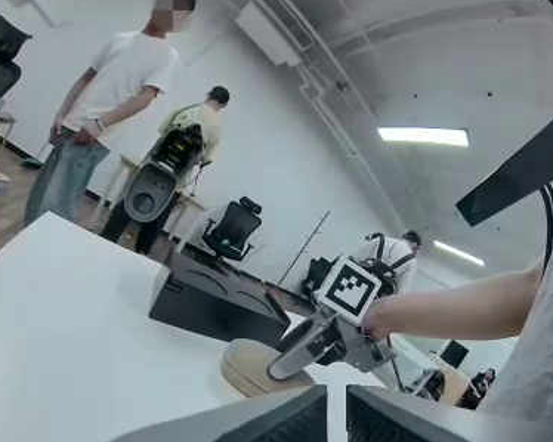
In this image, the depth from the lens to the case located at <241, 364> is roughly 0.26 m.
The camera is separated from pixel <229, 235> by 3.12 m.
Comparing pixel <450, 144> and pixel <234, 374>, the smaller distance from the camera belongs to pixel <234, 374>.
